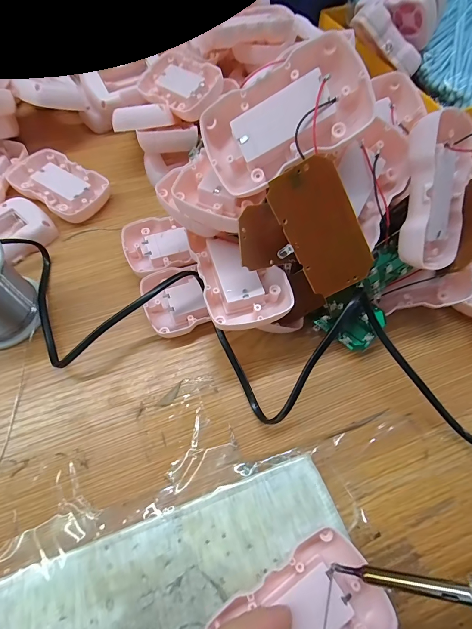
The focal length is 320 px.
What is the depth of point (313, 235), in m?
0.178
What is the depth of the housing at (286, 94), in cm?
18.0
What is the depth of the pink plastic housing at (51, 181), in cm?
30.2
